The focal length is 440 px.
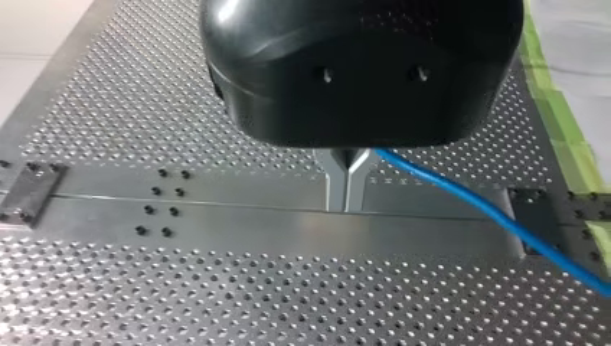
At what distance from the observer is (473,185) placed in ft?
1.878

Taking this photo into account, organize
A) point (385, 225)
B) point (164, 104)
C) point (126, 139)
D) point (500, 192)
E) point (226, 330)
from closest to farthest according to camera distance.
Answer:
point (226, 330), point (385, 225), point (500, 192), point (126, 139), point (164, 104)

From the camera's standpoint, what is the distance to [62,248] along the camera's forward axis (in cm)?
50.1

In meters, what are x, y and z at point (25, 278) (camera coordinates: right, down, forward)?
(-0.309, 0.100, 0.475)

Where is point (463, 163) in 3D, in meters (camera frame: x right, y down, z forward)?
(0.207, -0.031, 0.596)

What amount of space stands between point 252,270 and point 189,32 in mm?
500

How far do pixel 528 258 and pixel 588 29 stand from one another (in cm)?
58.7

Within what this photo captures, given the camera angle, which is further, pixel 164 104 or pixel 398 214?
pixel 164 104

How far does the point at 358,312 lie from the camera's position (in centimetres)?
45.8

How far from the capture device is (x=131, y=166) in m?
0.583

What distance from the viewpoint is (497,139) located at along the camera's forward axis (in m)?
0.627

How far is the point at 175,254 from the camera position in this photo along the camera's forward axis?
49.8 centimetres

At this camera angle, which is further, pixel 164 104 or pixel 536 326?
pixel 164 104

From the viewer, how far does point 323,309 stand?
0.460 meters

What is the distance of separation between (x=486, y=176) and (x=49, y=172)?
1.869 ft

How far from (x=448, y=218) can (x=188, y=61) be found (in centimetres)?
48.9

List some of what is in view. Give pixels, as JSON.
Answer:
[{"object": "blue cable", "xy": [464, 193]}]

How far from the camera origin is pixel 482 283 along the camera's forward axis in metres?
0.483
